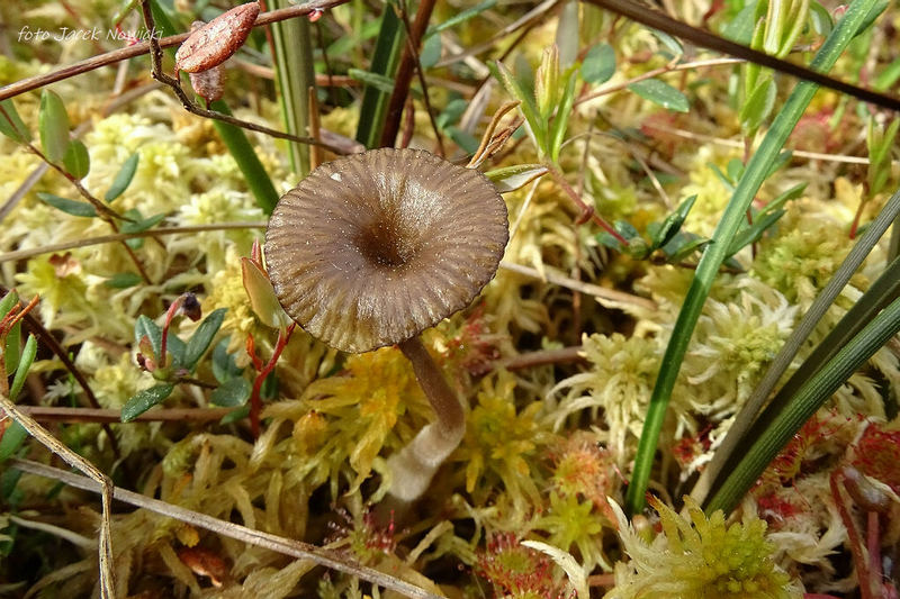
The mushroom is at a depth of 0.083 m.
Measured across, the reddish stem at (263,375) comes to 0.001 m.
The width of the narrow green leaf at (246,161) is 0.003 m.
Width-wise, the mushroom comes in at 0.022 m.
